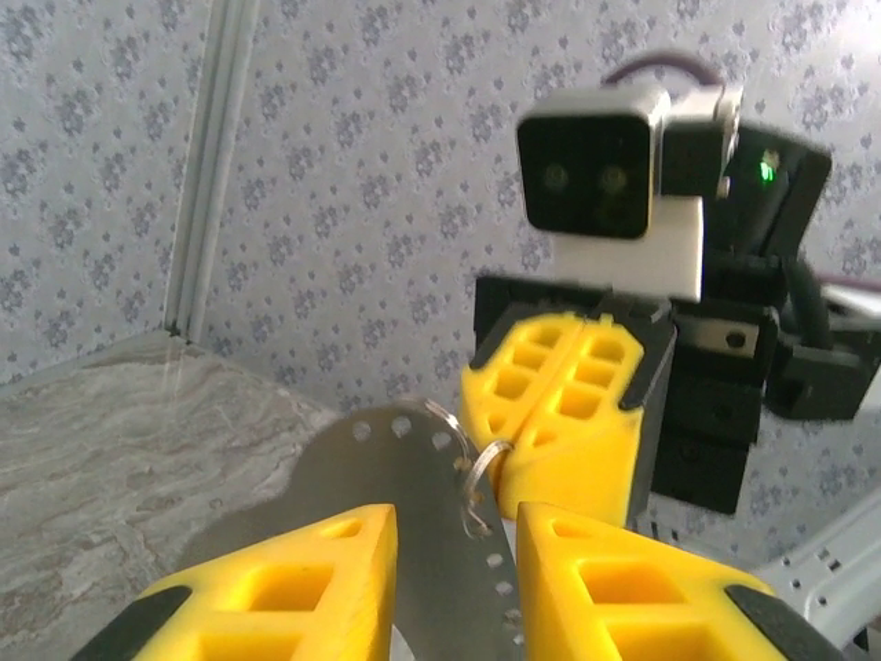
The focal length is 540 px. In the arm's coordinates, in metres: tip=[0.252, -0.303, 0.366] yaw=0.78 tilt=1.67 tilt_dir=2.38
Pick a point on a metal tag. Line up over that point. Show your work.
Metal tag: pixel (405, 455)
Spot straight below the gripper: below the picture
Error right in the picture ≈ -0.009 m
Error up in the picture ≈ 0.033 m
Picture right, in the arm's axes = (cos(yaw), sin(yaw)) = (cos(0.78), sin(0.78)) = (0.711, 0.703)
Picture up, in the arm's axes = (-sin(yaw), cos(yaw)) = (-0.703, 0.711)
Move = error right · picture right + error up · picture up = -0.009 · (0.711, 0.703) + 0.033 · (-0.703, 0.711) = (-0.030, 0.017) m
Goal = tip + move = (0.252, -0.303) + (-0.030, 0.017) = (0.222, -0.286) m
Distance to move = √((-0.030)² + 0.017²) = 0.034 m
Lined up before the move (within 0.02 m)? 0.034 ≥ 0.02, so no
